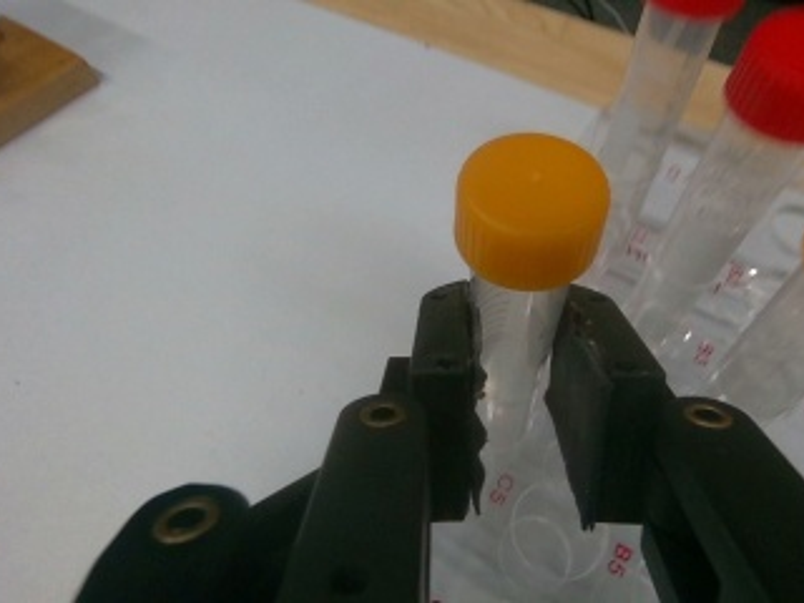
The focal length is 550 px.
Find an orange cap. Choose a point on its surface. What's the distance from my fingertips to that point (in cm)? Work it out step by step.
Where the fingertips would meet: pixel (502, 332), depth ≈ 11.2 cm
Orange cap: pixel (531, 184), depth ≈ 5.9 cm
Forward = object depth - fingertip depth = 5.9 - 11.2 = -5.3 cm
Right of the fingertips ≈ -0.1 cm
Down from the fingertips ≈ -1.9 cm
Straight-line distance = sqrt(forward^2 + right^2 + down^2) = sqrt((-5.3)^2 + (-0.1)^2 + (-1.9)^2) = 5.6 cm
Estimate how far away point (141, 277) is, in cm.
21.5
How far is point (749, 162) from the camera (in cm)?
9.5
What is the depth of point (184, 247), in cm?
22.3
